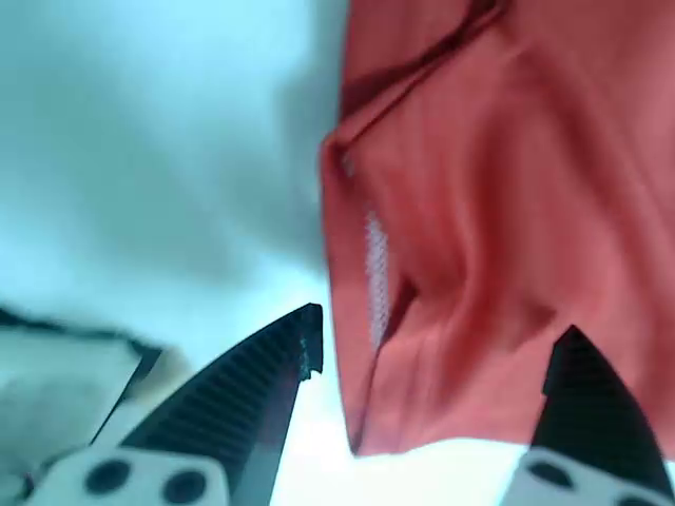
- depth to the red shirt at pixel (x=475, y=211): 14 centimetres
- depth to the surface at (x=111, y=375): 14 centimetres
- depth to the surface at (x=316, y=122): 12 centimetres
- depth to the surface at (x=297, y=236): 13 centimetres
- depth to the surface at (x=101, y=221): 13 centimetres
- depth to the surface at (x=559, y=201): 14 centimetres
